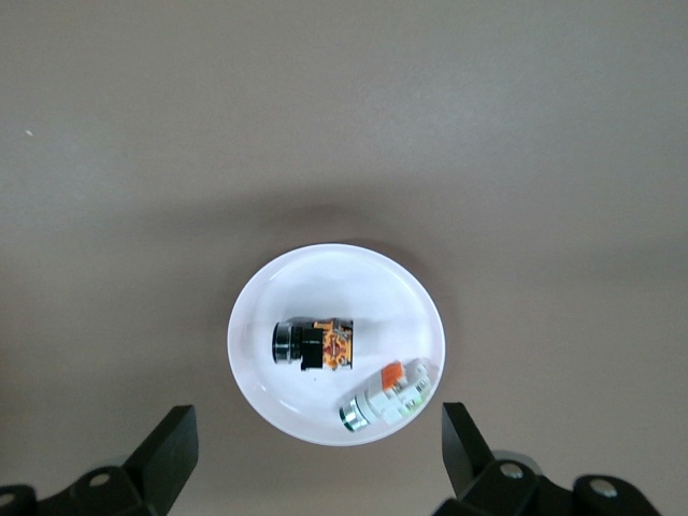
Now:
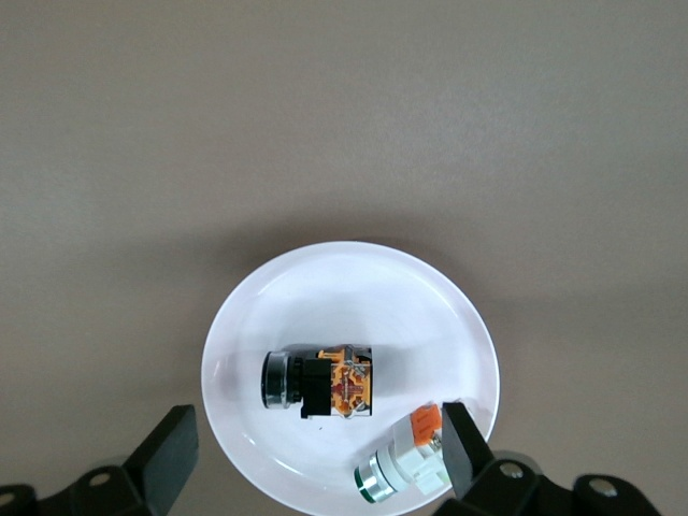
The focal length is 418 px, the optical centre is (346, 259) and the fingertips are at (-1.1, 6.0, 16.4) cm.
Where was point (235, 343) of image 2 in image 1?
[252, 316]
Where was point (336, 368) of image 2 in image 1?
[326, 335]
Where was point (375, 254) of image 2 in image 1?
[358, 253]
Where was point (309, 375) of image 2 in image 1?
[306, 340]
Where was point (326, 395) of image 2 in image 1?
[319, 354]
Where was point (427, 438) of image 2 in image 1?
[391, 384]
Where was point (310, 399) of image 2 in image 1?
[307, 357]
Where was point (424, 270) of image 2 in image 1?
[393, 266]
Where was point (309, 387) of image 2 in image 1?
[306, 349]
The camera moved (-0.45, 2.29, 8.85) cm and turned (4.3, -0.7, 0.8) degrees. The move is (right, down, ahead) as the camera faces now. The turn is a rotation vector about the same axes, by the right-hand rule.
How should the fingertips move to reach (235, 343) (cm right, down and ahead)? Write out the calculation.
Same point in image 1: (252, 316)
Lens distortion: small
With the camera's turn undone = (252, 316) rotated by (-4.3, 0.7, -0.8) degrees = (257, 349)
Disparity in x = 257 − 235 = 22 px
Pixels from centre = 257 − 346 = -89 px
Depth = (focal length × move right − pixels from centre × move ahead) / disparity = (418 × (-0.45) − (-89) × 8.85) / 22 = (-188.1 − (-787.65)) / 22 = 599.55 / 22 = 27.3 cm
Right of the camera = (x − centre x) × depth / focal length = (235 − 346) × 27.3 / 418 = -7.2 cm
Down from the camera = (y − centre y) × depth / focal length = (343 − 259) × 27.3 / 418 = 5.5 cm
Offset = (right, down, depth) − fingertips = (-7.2, 5.5, 27.3) − (-1.1, 6.0, 16.4) = (-6.1, -0.5, 10.9) cm
Would the fingertips close on that exact spot? no
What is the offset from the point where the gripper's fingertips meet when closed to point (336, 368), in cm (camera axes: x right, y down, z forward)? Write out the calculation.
Same point in image 1: (326, 335)
Lens distortion: small
With the camera's turn undone = (326, 335) rotated by (-4.3, 0.7, -0.8) degrees = (332, 368)
Disparity in x = 332 − 336 = -4 px, too small to triangulate
Depth ≈ 24.5 cm
Right of the camera = (x − centre x) × depth / focal length = (336 − 346) × 24.5 / 418 = -0.6 cm
Down from the camera = (y − centre y) × depth / focal length = (368 − 259) × 24.5 / 418 = 6.4 cm
Offset = (right, down, depth) − fingertips = (-0.6, 6.4, 24.5) − (-1.1, 6.0, 16.4) = (0.5, 0.4, 8.1) cm
Would the fingertips close on that exact spot? no
